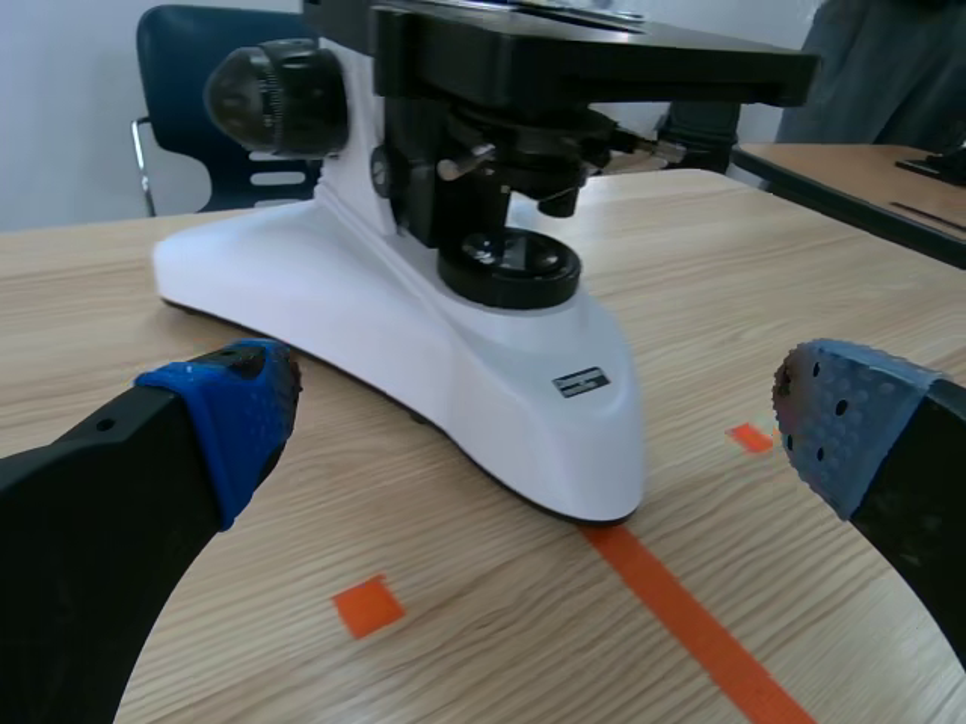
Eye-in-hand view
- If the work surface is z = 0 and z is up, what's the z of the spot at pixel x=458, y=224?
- 8.8 cm
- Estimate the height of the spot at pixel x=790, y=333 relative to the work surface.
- 0.0 cm
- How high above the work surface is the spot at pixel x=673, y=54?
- 17.6 cm
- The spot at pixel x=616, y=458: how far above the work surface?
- 3.6 cm
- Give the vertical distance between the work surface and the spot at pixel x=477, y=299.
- 7.5 cm
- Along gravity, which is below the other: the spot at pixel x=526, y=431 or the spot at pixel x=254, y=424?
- the spot at pixel x=526, y=431
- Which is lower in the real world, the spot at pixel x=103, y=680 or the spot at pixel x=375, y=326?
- the spot at pixel x=375, y=326
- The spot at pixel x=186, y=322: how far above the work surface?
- 0.0 cm
